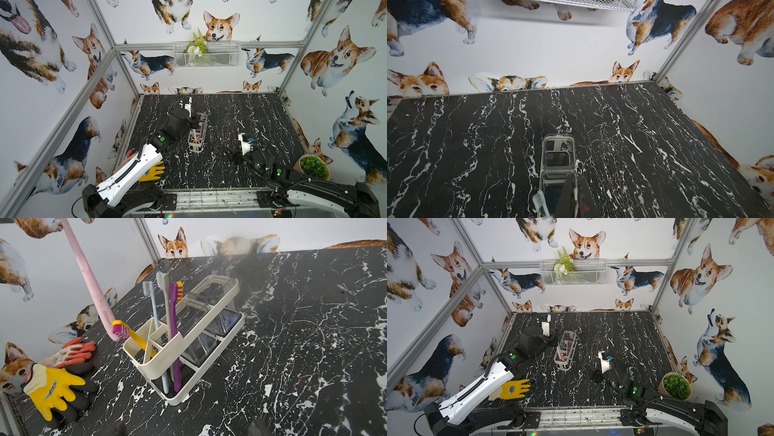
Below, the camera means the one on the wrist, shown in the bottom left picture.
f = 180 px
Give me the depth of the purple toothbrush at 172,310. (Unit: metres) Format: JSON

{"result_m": 0.253}

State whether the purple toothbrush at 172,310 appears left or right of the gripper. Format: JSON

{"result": "left"}

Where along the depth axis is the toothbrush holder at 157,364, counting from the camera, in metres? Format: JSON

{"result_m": 0.259}

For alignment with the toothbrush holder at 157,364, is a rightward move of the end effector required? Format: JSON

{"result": false}

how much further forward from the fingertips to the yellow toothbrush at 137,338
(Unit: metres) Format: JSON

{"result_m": 0.168}

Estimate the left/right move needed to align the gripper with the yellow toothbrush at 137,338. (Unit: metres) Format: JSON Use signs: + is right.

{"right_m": -0.076}

